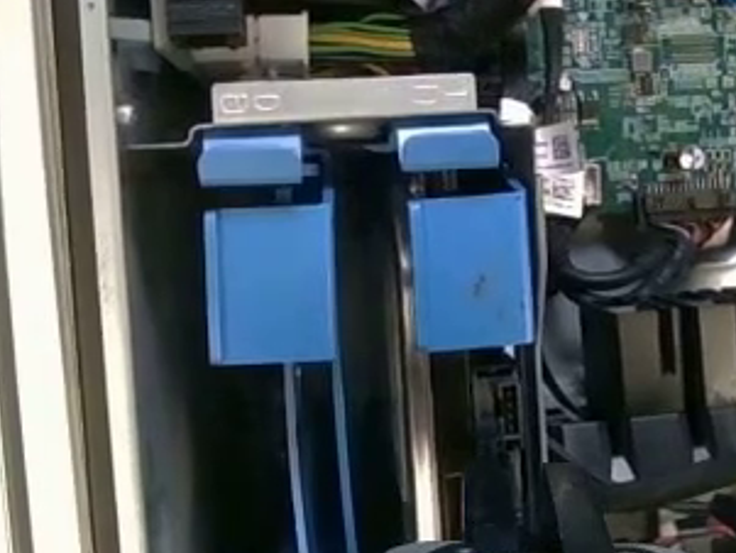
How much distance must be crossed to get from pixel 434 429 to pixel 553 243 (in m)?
0.144

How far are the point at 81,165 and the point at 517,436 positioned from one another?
0.291ft

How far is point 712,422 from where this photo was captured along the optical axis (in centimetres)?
23.4

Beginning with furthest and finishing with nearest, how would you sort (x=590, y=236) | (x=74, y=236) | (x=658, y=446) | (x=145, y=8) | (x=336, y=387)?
(x=590, y=236), (x=658, y=446), (x=336, y=387), (x=145, y=8), (x=74, y=236)

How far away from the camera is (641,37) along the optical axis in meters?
0.299

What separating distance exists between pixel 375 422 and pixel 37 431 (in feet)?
0.555

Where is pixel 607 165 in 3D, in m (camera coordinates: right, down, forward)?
(0.077, -0.036, 0.304)

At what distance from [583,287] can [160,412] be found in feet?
0.546

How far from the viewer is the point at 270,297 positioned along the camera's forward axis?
0.164m

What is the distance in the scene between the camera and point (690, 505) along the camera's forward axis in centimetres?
21.9

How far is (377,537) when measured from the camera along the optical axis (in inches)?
8.26

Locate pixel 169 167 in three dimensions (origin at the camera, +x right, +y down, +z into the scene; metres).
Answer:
(-0.034, -0.019, 0.168)

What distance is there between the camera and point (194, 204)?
0.176 meters

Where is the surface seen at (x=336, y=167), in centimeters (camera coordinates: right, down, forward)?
(-0.6, -2.0, 17.7)

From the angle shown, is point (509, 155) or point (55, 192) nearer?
point (509, 155)

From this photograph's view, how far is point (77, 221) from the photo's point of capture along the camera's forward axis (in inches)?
5.88

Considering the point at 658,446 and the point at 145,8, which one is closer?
the point at 145,8

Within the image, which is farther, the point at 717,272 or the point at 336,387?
the point at 717,272

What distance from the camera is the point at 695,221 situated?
0.303 meters

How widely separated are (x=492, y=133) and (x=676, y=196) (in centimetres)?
15.6

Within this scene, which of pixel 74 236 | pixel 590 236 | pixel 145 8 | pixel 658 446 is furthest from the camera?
pixel 590 236

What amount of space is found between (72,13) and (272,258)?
0.050 metres

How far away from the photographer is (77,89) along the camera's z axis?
0.481 feet
